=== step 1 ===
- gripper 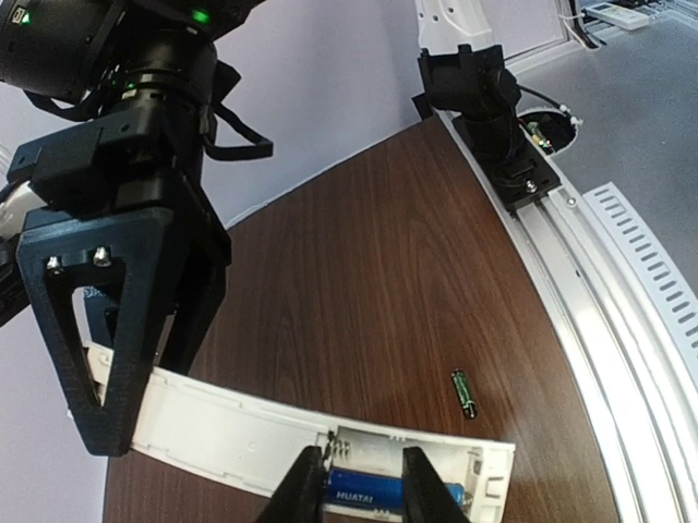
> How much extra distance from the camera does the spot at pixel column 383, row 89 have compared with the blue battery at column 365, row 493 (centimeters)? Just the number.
45.1
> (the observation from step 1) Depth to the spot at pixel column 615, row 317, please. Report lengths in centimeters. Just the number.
24.9
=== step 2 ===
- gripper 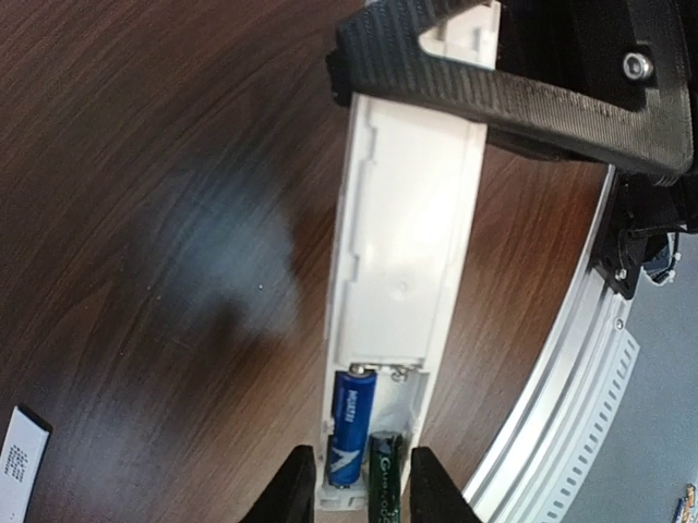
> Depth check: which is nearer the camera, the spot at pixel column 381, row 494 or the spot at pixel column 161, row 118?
spot at pixel column 381, row 494
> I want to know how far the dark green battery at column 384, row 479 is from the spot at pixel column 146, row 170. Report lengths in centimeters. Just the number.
20.6
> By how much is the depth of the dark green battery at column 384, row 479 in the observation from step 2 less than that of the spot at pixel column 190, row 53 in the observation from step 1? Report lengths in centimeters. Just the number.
4.8
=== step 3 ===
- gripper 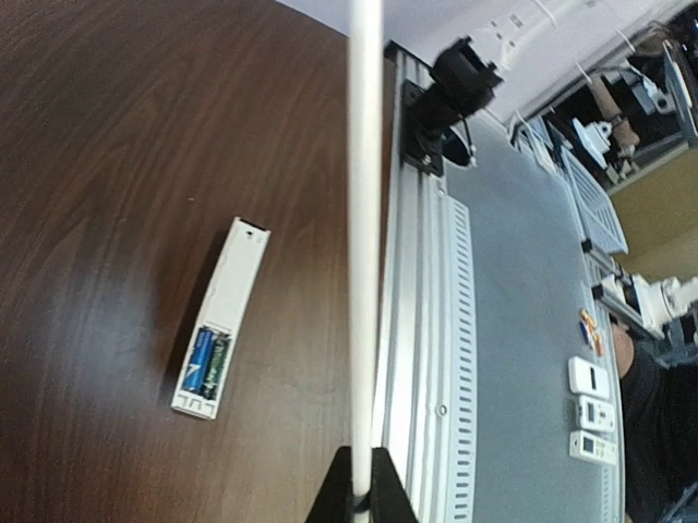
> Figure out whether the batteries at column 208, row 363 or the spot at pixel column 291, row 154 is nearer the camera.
batteries at column 208, row 363
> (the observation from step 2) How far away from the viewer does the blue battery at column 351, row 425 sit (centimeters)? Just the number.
9.0
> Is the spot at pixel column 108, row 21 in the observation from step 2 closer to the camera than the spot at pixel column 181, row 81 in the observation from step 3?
Yes
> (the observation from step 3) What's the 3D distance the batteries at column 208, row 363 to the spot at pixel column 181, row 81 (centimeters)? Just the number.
29.3
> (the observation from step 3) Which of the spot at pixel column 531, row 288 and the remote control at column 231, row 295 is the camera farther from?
spot at pixel column 531, row 288
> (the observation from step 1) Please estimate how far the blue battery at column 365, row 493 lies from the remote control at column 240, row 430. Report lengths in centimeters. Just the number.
4.0
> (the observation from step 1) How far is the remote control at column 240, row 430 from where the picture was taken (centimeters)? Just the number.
9.7
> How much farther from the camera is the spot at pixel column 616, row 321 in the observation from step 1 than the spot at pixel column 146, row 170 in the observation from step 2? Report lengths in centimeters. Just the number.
5.5
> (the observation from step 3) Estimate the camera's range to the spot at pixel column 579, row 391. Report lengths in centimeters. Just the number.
45.6
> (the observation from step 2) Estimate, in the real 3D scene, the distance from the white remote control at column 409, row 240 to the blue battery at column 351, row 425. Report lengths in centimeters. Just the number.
5.0
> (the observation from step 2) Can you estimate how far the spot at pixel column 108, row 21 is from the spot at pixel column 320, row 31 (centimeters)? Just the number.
16.8
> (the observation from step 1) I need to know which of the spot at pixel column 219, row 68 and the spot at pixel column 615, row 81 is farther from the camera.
spot at pixel column 615, row 81
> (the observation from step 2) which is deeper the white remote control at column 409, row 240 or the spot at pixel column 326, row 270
spot at pixel column 326, row 270
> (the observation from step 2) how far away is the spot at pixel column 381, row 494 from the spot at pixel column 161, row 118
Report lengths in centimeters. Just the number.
23.3
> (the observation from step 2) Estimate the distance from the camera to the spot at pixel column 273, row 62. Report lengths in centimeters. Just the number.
22.2
